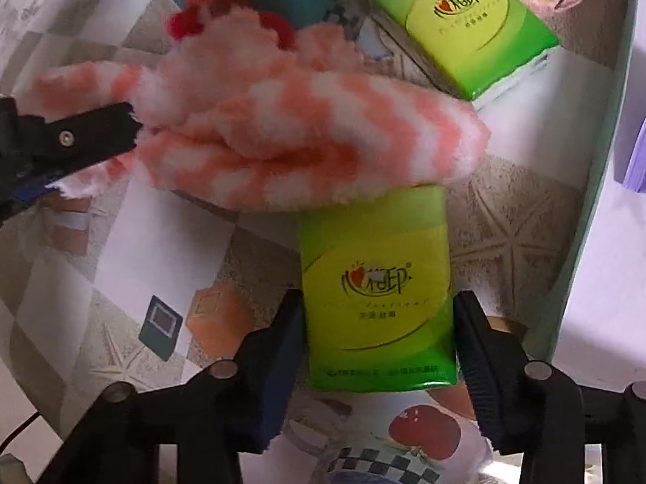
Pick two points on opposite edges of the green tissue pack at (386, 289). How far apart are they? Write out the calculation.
Real span ≈ 4.4 cm
Edges: (304, 296), (450, 285)
Span in pixels = √((450 - 304)² + (296 - 285)²) = 146 px
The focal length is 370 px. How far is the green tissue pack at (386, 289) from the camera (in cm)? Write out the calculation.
Distance from the camera = focal length · real span / span in pixels = 370 · 4.4 / 146 = 11.2 cm
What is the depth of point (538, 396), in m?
0.069
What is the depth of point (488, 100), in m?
0.135
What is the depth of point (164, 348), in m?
0.135
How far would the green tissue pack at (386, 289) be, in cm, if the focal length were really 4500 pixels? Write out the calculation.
Distance from the camera = focal length · real span / span in pixels = 4500 · 4.4 / 146 = 135.6 cm
